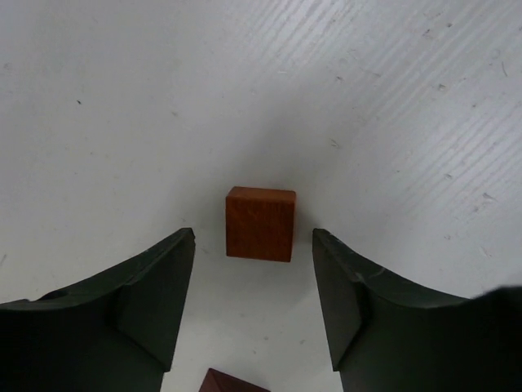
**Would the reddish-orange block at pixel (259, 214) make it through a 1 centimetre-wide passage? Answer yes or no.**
No

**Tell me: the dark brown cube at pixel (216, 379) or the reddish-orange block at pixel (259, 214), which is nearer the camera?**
reddish-orange block

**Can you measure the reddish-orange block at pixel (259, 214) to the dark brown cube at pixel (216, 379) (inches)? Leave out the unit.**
5

